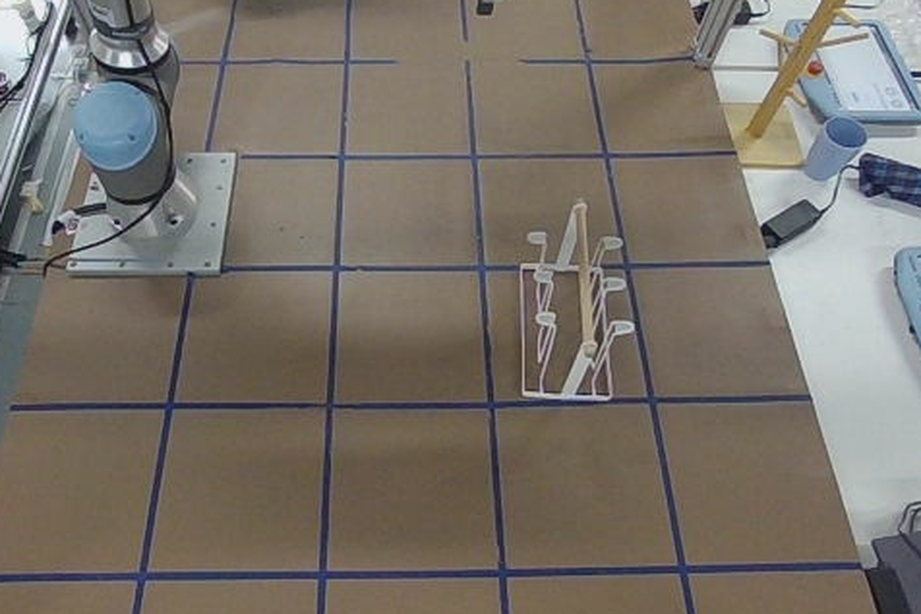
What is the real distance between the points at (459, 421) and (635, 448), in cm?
25.5
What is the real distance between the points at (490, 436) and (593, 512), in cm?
17.3
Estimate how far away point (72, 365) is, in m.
1.096
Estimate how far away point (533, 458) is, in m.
1.023
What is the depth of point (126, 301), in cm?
115.1
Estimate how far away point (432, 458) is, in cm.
102.3
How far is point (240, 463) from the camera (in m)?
1.022
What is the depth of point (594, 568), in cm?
94.6
